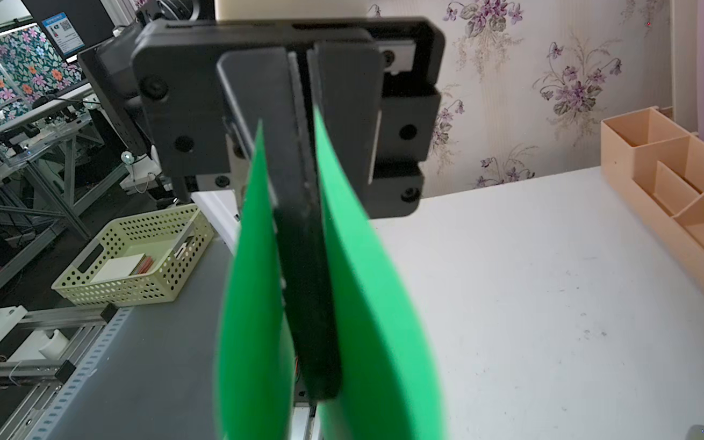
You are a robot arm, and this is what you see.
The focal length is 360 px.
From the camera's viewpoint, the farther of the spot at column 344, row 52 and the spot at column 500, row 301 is the spot at column 500, row 301.
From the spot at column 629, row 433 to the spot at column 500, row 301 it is 166 mm.
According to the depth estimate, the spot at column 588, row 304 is 475 mm from the camera.
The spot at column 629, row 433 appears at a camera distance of 374 mm.
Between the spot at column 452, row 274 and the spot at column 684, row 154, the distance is 321 mm.
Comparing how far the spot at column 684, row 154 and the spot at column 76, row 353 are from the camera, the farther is the spot at column 76, row 353.
